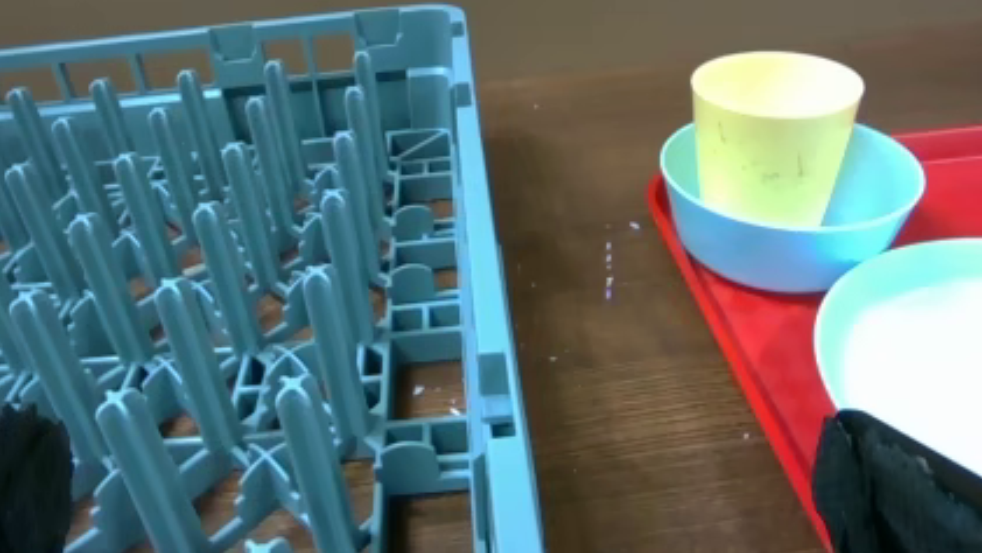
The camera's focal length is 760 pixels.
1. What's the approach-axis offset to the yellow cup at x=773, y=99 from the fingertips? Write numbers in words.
eleven inches
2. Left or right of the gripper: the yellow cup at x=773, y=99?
right
